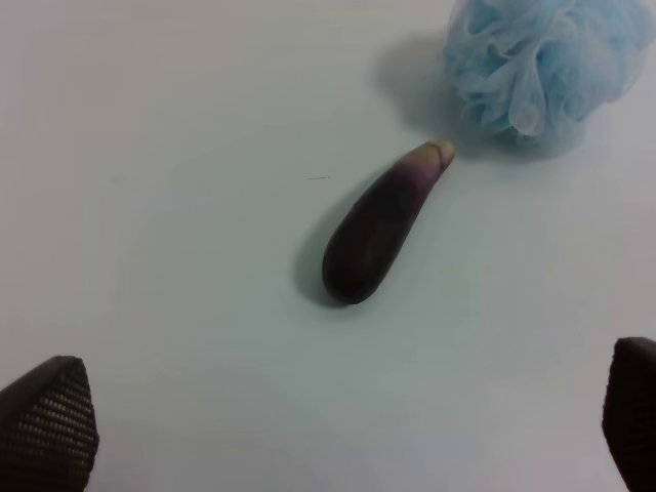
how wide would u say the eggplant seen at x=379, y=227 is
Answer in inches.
~1.5in.
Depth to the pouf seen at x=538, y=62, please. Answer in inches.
~16.0in.
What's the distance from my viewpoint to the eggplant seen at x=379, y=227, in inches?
~15.2in.
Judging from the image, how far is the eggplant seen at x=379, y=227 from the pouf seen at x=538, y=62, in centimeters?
~15.0cm.
